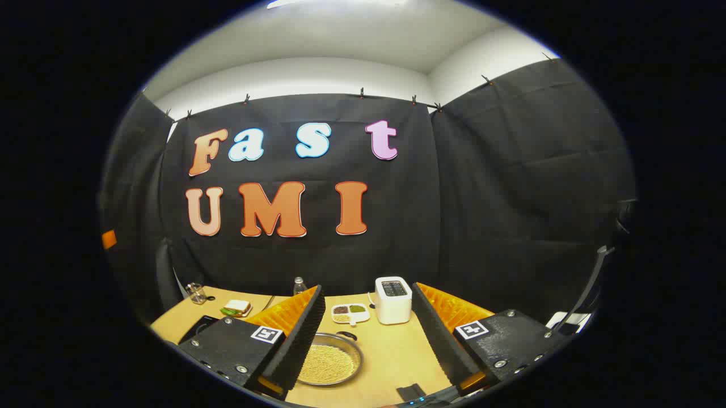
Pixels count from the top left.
From the lens, the surface at [299, 240] is about eighty-five centimetres away.
For the surface at [451, 189] versus the surface at [285, 289], the deeper object is the surface at [451, 189].
The camera is separated from the surface at [474, 236] by eighty centimetres.
The surface at [474, 236] and the surface at [451, 189] are thirty-four centimetres apart.
Along the camera's viewing axis, the surface at [220, 274] is seventy-three centimetres out.
Measured from the camera, the surface at [241, 196] is eighty centimetres away.
The distance of the surface at [241, 196] from the surface at [220, 274] is about fifty-three centimetres.
Seen from the camera, the surface at [314, 277] lies at a depth of eighty-four centimetres.
